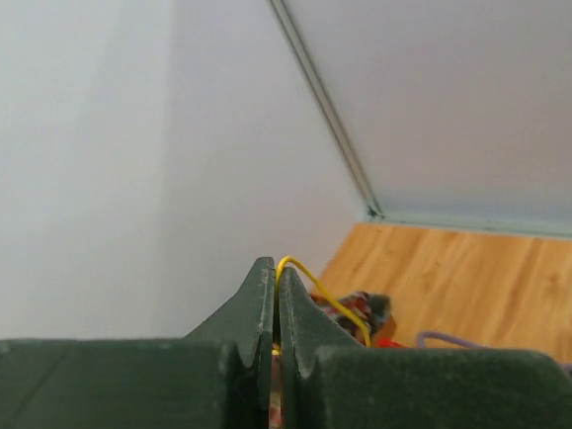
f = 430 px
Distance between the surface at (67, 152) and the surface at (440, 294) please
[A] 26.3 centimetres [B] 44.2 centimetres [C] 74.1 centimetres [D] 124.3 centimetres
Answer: [C]
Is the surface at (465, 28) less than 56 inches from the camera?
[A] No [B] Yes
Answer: [B]
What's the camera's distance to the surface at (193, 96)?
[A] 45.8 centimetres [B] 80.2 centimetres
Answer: [B]
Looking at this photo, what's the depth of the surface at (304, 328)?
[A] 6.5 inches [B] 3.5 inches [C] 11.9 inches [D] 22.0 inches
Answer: [B]
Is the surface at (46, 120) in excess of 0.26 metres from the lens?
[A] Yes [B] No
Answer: [A]
